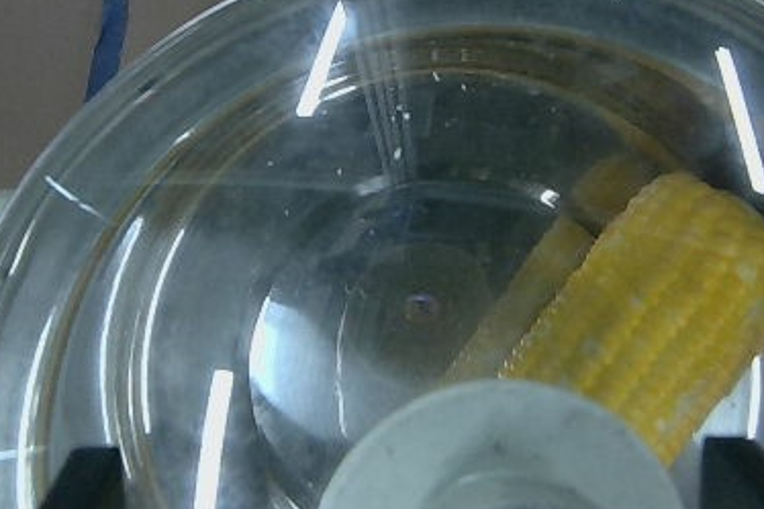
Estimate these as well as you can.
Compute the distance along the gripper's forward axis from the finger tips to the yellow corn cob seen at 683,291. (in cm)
8
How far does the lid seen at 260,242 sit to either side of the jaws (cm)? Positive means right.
-4
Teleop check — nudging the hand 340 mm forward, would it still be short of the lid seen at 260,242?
no
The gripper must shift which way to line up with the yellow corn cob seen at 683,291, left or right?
right
